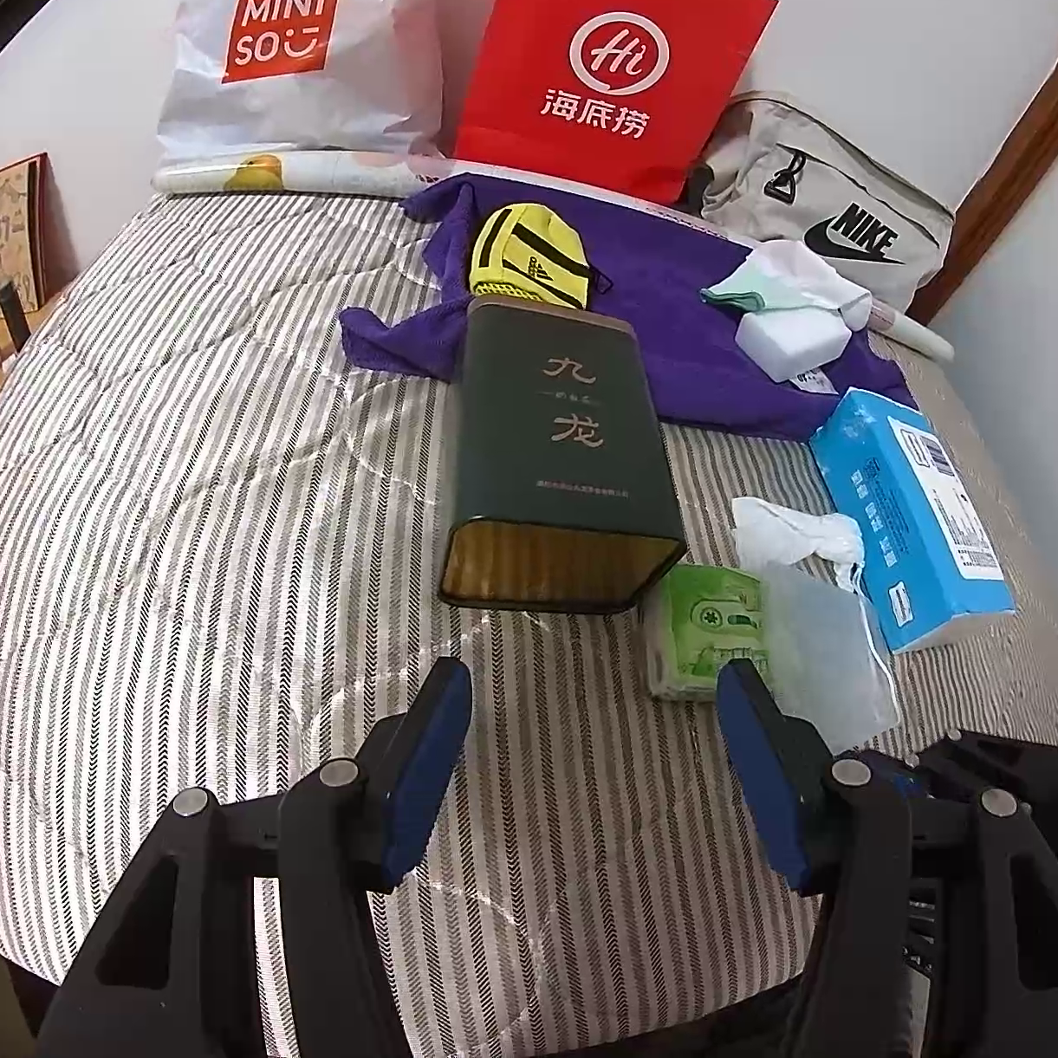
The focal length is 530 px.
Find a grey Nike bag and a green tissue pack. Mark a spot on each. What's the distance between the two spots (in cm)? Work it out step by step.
Grey Nike bag: pixel (829, 201), depth ≈ 43.2 cm
Green tissue pack: pixel (704, 634), depth ≈ 20.4 cm
Difference in the image plane ≈ 43.1 cm
Depth difference = 43.2 - 20.4 = 22.8 cm
Total distance = sqrt(difference in the image plane^2 + depth difference^2) = sqrt(43.1^2 + 22.8^2) = 48.8 cm
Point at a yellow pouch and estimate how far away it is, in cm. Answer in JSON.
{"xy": [530, 257], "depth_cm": 29.0}
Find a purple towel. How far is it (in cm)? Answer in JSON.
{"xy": [673, 314], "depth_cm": 36.2}
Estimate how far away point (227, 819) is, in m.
0.064
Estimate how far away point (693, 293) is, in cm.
39.2
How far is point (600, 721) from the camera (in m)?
0.196
